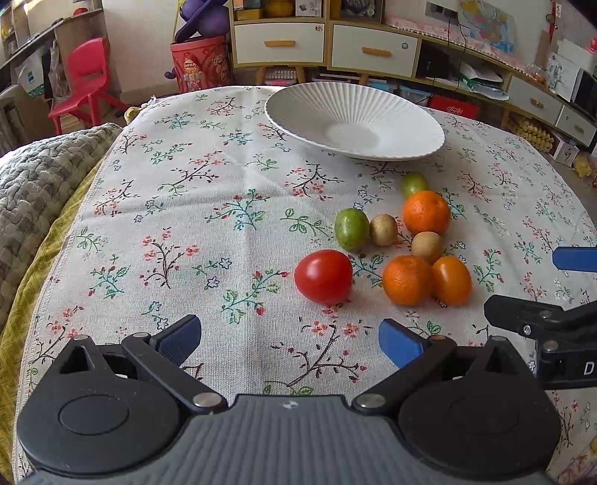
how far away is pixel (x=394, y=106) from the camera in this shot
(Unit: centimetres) 32.2
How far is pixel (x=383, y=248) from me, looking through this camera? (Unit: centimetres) 21.1
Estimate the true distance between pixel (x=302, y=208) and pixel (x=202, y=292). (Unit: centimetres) 10.8
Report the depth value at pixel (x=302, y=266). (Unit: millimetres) 169
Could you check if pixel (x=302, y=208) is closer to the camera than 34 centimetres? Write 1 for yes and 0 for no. 1
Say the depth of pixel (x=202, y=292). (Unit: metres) 0.184
